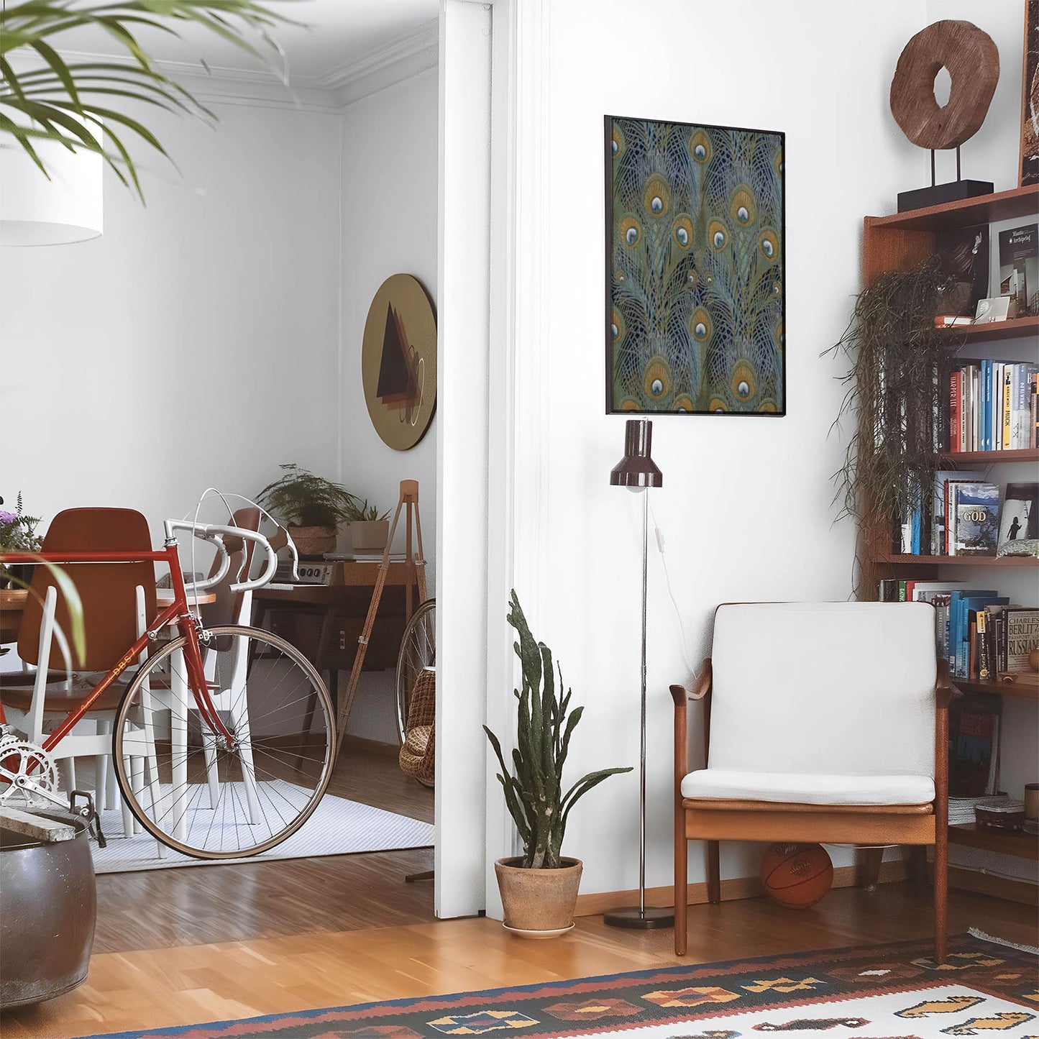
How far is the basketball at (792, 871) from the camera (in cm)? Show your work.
Opposite edges: (760, 875), (833, 875)
Real size ≈ 19.1 cm
Size in pixels = 833 - 760 = 73 px
Focal length ≈ 1420 px
Depth = focal length × real size / size in pixels = 1420 × 19.1 / 73 = 371.5 cm
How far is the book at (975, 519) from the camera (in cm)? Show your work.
Opposite edges: (977, 482), (975, 555)
Real size ≈ 20.1 cm
Size in pixels = √((977 - 975)² + (555 - 482)²) = 73 px
Depth = focal length × real size / size in pixels = 1420 × 20.1 / 73 = 391.0 cm
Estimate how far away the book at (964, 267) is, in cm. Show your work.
Opposite edges: (964, 227), (963, 315)
Real size ≈ 25.1 cm
Size in pixels = √((964 - 963)² + (315 - 227)²) = 88 px
Depth = focal length × real size / size in pixels = 1420 × 25.1 / 88 = 405.0 cm
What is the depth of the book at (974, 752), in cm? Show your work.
Opposite edges: (974, 693), (972, 797)
Real size ≈ 29.3 cm
Size in pixels = √((974 - 972)² + (797 - 693)²) = 104 px
Depth = focal length × real size / size in pixels = 1420 × 29.3 / 104 = 400.1 cm
